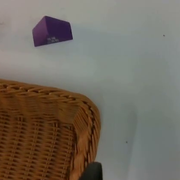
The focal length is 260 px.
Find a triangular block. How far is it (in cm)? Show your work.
Location: (52, 31)
Edge pixels: (32, 33), (70, 25)
Span in pixels = √((70 − 32)² + (33 − 25)²) = 39 px
True span ≈ 5.9 cm
Depth = focal length × true span / span in pixels = 260 × 5.9 / 39 = 39.3 cm
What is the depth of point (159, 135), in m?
0.358
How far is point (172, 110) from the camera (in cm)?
36.6
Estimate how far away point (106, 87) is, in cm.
37.8
